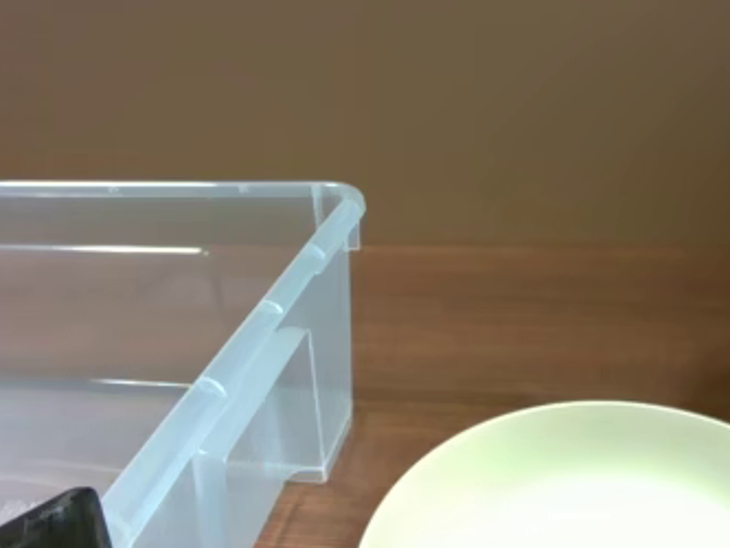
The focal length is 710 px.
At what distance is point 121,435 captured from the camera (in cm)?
43.8

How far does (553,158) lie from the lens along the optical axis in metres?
0.586

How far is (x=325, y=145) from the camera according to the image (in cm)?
62.7

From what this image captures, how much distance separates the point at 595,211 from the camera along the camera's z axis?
600 mm

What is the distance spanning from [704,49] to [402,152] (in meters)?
0.259

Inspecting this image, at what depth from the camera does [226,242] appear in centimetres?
43.1

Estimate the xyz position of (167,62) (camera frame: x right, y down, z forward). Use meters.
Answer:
(-0.163, -0.179, 0.625)

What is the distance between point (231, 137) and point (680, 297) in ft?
1.316

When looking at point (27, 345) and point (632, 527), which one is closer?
point (632, 527)

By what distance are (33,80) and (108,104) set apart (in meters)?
0.067

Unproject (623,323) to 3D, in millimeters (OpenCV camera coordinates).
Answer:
(187, 36, 492)

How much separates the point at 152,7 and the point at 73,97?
0.378 ft

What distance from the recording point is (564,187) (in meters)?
0.595

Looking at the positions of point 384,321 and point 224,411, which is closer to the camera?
point 224,411

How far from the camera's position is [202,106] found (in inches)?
25.02

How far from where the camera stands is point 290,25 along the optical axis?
0.586 meters

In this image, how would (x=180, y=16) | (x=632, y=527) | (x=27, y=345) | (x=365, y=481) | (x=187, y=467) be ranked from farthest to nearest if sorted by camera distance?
(x=180, y=16) > (x=27, y=345) > (x=365, y=481) > (x=632, y=527) > (x=187, y=467)
